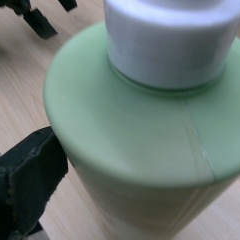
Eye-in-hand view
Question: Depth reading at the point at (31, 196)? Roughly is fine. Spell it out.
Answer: Seven centimetres.

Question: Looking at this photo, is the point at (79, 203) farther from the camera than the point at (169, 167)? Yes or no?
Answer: Yes.

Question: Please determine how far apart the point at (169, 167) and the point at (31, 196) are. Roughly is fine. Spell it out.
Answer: Five centimetres.

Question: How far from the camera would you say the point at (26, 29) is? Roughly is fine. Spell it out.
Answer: Forty-two centimetres.

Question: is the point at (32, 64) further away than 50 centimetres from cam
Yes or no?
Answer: No.

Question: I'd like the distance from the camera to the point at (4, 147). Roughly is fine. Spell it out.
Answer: Twenty-seven centimetres.

